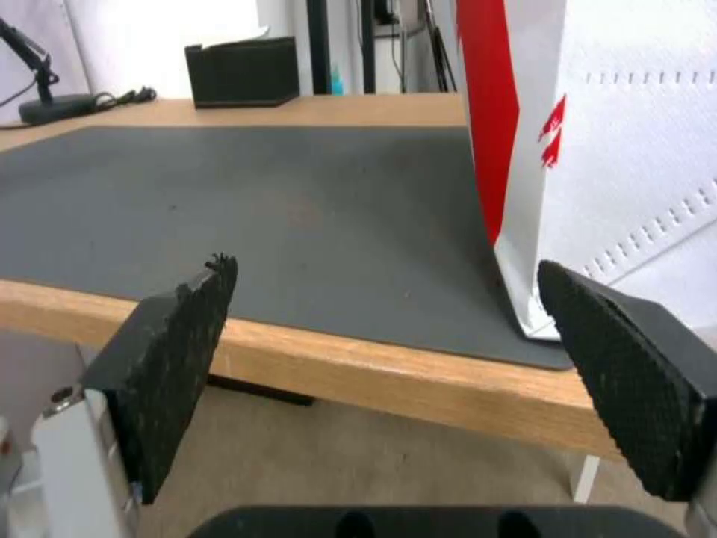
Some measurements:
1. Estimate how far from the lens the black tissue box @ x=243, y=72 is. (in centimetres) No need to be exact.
Approximately 75 centimetres.
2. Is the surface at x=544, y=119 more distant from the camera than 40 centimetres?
No.
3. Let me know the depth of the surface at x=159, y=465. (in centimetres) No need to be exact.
Approximately 8 centimetres.
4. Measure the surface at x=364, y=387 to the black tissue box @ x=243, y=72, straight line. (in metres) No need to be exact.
Approximately 0.69 metres.
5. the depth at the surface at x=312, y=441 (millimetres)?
Approximately 1151 millimetres.
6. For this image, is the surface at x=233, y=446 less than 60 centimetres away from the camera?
No.
